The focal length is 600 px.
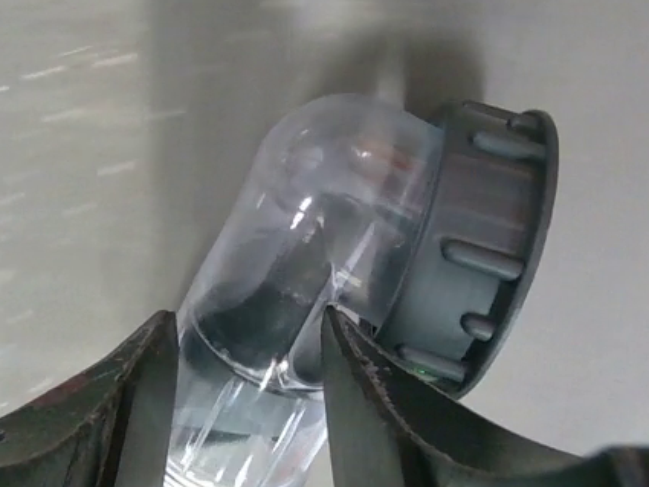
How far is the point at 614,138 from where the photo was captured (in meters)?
0.18

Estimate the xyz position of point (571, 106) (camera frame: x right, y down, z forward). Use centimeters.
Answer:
(6.7, -3.8, 17.0)

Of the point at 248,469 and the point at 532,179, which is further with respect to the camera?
the point at 248,469

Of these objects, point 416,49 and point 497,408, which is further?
point 497,408

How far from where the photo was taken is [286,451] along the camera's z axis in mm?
155

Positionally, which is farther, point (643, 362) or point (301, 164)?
point (643, 362)

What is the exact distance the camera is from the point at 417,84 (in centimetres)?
15.9

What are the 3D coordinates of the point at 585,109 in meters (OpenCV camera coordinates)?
(0.072, -0.037, 0.172)

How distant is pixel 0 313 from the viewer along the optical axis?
17.8cm

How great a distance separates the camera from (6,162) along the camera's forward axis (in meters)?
0.15

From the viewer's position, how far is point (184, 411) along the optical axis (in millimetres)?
146

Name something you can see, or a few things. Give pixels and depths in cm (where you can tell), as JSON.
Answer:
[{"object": "grey ring nut", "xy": [487, 243]}, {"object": "elbow fitting", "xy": [312, 220], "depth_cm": 13.9}]

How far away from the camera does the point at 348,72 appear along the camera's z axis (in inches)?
6.08

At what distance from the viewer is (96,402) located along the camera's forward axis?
85mm

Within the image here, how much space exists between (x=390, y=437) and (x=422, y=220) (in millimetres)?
64

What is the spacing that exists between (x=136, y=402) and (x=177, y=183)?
8.8 centimetres

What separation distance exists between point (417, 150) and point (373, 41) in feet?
0.11

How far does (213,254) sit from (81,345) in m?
0.07
